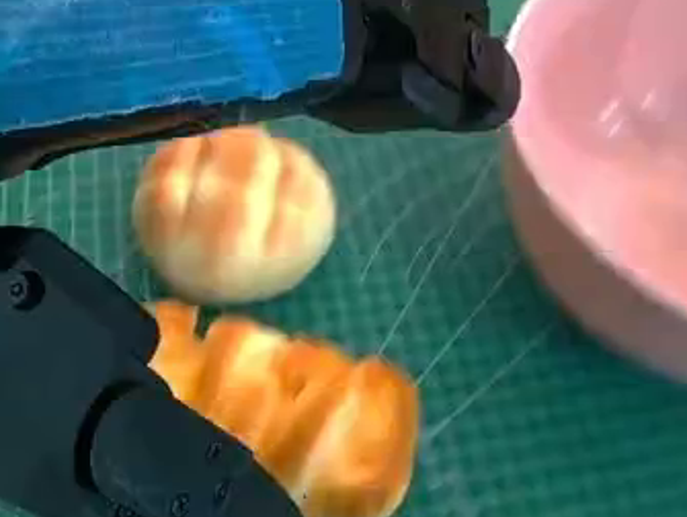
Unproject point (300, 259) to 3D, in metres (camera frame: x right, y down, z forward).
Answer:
(-0.017, 0.000, 0.314)

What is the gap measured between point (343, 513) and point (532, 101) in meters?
0.163

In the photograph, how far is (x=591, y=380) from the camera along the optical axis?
32.3 cm

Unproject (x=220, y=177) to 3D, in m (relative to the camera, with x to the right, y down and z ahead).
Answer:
(-0.046, -0.031, 0.303)

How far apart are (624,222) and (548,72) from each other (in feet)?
0.257

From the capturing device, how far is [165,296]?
0.327 m

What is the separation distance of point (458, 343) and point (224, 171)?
0.116 metres

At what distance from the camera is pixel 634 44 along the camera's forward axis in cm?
34.7

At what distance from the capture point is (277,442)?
257 millimetres

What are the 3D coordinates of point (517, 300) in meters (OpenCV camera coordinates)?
(0.073, 0.017, 0.340)

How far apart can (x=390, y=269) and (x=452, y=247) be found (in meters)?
0.030

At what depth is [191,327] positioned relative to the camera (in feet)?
0.937

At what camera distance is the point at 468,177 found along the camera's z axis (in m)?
0.373

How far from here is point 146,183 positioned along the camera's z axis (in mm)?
310

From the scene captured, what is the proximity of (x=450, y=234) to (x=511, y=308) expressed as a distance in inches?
1.69

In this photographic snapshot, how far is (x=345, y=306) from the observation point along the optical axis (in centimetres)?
33.2

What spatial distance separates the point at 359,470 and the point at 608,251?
0.336 ft

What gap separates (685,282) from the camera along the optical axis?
335 millimetres
